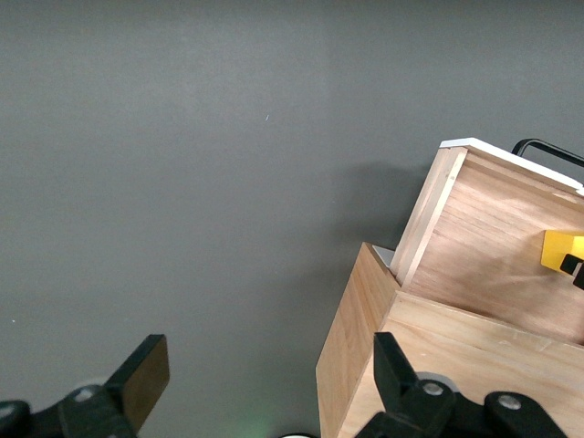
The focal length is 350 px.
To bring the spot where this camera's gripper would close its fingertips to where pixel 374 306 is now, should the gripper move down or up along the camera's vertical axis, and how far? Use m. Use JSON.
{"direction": "down", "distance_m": 0.042}

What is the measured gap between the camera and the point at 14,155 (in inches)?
22.39

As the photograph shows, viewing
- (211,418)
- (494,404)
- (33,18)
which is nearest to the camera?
(494,404)

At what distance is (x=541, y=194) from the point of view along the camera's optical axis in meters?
0.450

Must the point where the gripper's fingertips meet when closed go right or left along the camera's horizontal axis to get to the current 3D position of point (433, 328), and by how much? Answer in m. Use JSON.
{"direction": "right", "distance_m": 0.168}

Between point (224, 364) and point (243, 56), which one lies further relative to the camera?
point (224, 364)

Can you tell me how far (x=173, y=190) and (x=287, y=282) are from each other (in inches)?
9.70

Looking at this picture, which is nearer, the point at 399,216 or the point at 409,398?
the point at 409,398

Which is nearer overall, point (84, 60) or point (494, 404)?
point (494, 404)

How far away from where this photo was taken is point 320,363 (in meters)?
0.625

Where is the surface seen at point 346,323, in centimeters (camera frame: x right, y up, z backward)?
(7.9, -15.5, -54.4)

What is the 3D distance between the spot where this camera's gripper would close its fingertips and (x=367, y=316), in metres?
0.318

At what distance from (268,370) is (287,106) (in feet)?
1.547

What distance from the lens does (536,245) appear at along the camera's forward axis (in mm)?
469

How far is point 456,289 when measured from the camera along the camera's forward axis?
1.568 feet

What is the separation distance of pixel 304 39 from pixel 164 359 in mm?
508

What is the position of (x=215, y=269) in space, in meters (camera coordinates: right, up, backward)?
(-0.137, -0.081, -0.612)

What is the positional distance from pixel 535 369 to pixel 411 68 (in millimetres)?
436

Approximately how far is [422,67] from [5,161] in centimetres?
68.1

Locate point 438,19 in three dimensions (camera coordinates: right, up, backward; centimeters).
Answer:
(21.2, 30.1, -51.8)

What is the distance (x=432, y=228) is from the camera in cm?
41.0

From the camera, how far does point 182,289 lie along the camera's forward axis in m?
0.621

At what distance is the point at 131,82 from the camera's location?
54.2 cm

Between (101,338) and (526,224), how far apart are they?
2.355 ft

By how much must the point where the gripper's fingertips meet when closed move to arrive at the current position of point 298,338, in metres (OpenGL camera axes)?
(0.018, -0.148, -0.477)

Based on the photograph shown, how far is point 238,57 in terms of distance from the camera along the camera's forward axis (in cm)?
53.3

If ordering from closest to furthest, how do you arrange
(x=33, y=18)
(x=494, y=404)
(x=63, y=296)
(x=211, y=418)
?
(x=494, y=404)
(x=33, y=18)
(x=63, y=296)
(x=211, y=418)
